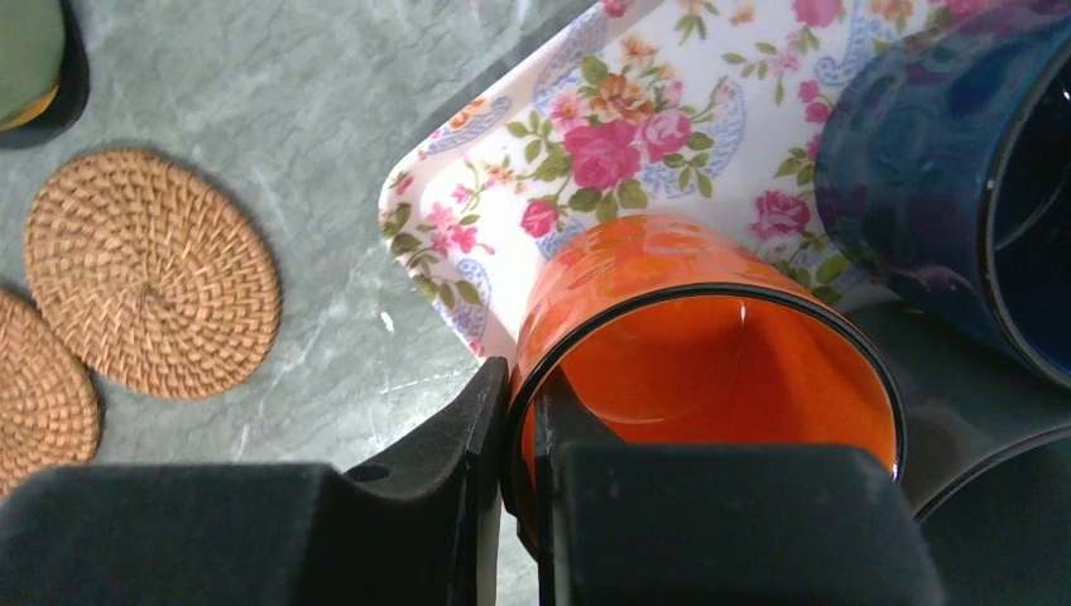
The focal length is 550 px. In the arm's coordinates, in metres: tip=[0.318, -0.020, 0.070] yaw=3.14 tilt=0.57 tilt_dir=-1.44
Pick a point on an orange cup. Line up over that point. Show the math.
Orange cup: at (704, 356)
Where the gripper would land: (524, 369)
Gap right in the image ≈ 0.056 m
Gap up in the image ≈ -0.013 m, after correcting for the viewing angle (in raw pixels, the point is above the landing spot)
Image right, in the arm's axes = (cos(yaw), sin(yaw)) = (cos(3.14), sin(3.14)) = (-1.000, 0.002)
Image up, in the arm's axes = (-sin(yaw), cos(yaw)) = (-0.002, -1.000)
Move = gap right * image right + gap up * image up = 0.056 * (-1.000, 0.002) + (-0.013) * (-0.002, -1.000) = (-0.056, 0.013) m
Target = tip + move = (0.318, -0.020) + (-0.056, 0.013) = (0.262, -0.007) m
Length of the move = sqrt((-0.056)^2 + 0.013^2) = 0.057 m
Lined up to begin with (within 0.02 m)? 0.057 >= 0.02, so no
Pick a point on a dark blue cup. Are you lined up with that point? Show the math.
Dark blue cup: at (942, 177)
Where the gripper would land: (524, 369)
Gap right in the image ≈ 0.090 m
Gap up in the image ≈ 0.053 m
Image right, in the arm's axes = (cos(yaw), sin(yaw)) = (cos(3.14), sin(3.14)) = (-1.000, 0.002)
Image up, in the arm's axes = (-sin(yaw), cos(yaw)) = (-0.002, -1.000)
Move = gap right * image right + gap up * image up = 0.090 * (-1.000, 0.002) + 0.053 * (-0.002, -1.000) = (-0.090, -0.053) m
Target = tip + move = (0.318, -0.020) + (-0.090, -0.053) = (0.228, -0.073) m
Length of the move = sqrt((-0.090)^2 + (-0.053)^2) = 0.104 m
Lined up (within 0.02 m)? 0.104 >= 0.02, so no
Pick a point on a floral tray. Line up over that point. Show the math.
Floral tray: at (656, 116)
Where the gripper would land: (524, 369)
Gap right in the image ≈ 0.037 m
Gap up in the image ≈ 0.066 m
Image right, in the arm's axes = (cos(yaw), sin(yaw)) = (cos(3.14), sin(3.14)) = (-1.000, 0.002)
Image up, in the arm's axes = (-sin(yaw), cos(yaw)) = (-0.002, -1.000)
Move = gap right * image right + gap up * image up = 0.037 * (-1.000, 0.002) + 0.066 * (-0.002, -1.000) = (-0.037, -0.066) m
Target = tip + move = (0.318, -0.020) + (-0.037, -0.066) = (0.281, -0.086) m
Length of the move = sqrt((-0.037)^2 + (-0.066)^2) = 0.076 m
Lined up to begin with (within 0.02 m)? 0.076 >= 0.02, so no
